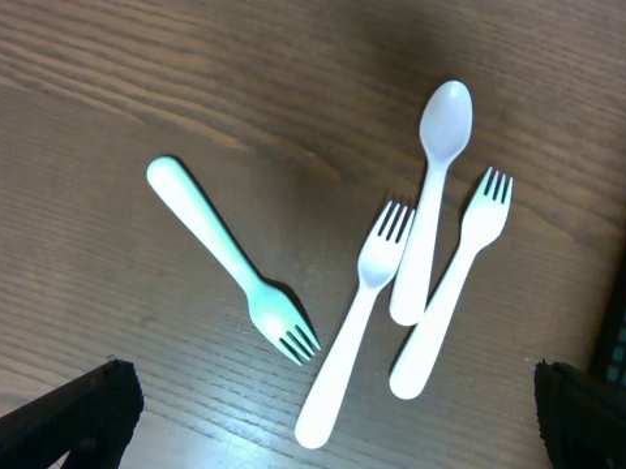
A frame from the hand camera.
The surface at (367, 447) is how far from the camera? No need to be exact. ~26 centimeters
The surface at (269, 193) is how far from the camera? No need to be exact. ~28 centimeters
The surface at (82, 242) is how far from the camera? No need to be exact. ~27 centimeters
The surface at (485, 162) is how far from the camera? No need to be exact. ~28 centimeters
